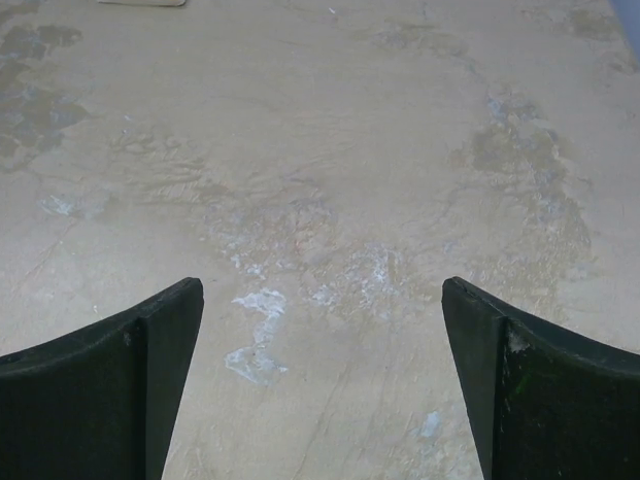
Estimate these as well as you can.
**Does point (144, 442) fall at a range of less than 0.044 m from the camera? Yes or no?**
no

**Does point (405, 146) fall at a range of less than 0.47 m from the camera? Yes or no?**
yes

**Does point (483, 340) fall at a range of less than 0.2 m from the camera? Yes or no?**
yes

**Does point (438, 396) fall at a range of less than 0.1 m from the camera? Yes or no?**
no

**Does point (66, 133) fall at a range of less than 0.52 m from the camera? Yes or no?**
yes

**Does point (19, 43) fall at a range of less than 0.6 m from the camera? Yes or no?**
yes

